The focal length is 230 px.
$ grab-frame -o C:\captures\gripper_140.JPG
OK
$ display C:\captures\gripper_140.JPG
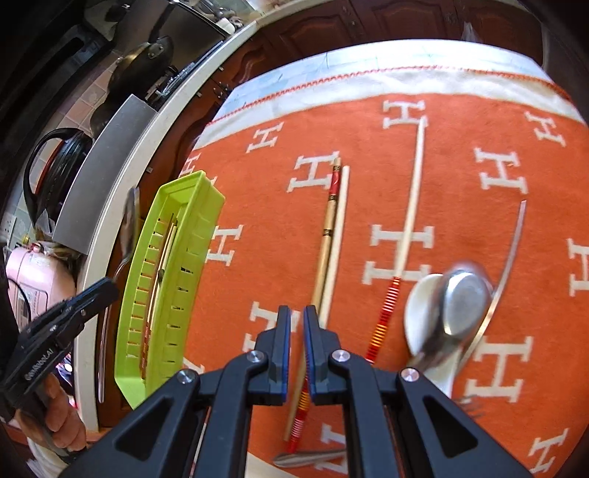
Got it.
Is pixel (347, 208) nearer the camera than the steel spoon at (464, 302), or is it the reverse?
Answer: the steel spoon at (464, 302)
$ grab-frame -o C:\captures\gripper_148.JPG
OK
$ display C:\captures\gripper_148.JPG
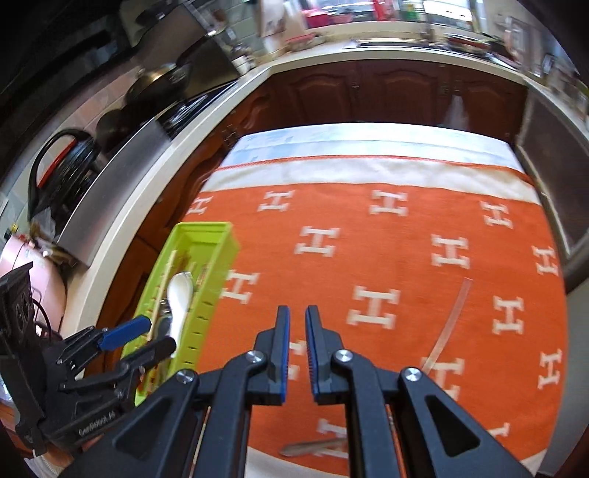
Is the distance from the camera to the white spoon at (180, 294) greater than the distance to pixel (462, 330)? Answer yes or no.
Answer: yes
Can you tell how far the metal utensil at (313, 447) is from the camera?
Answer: approximately 16.5 cm
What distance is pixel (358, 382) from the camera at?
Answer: approximately 6.3 cm
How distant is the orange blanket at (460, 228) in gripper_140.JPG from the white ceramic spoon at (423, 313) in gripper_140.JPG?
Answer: approximately 6.6 cm
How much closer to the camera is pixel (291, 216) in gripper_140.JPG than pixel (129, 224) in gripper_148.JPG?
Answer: 13.8 cm
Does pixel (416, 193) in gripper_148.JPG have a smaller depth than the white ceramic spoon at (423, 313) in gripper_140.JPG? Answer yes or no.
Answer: no
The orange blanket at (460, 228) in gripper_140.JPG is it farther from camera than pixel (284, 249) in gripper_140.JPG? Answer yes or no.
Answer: no
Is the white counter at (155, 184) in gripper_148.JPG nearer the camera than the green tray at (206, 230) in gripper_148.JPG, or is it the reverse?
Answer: the green tray
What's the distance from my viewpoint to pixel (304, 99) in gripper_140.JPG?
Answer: approximately 25.6 cm
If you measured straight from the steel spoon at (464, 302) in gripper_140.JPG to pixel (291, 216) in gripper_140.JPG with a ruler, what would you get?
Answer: approximately 15.4 cm
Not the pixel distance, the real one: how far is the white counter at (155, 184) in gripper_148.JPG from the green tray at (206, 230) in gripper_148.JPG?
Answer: approximately 19.2 cm
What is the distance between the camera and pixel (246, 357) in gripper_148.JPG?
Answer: approximately 7.8 cm
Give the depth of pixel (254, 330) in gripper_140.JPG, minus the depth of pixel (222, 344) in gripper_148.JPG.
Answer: -7.6 cm
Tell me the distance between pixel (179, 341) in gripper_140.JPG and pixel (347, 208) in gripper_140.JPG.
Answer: approximately 21.6 cm
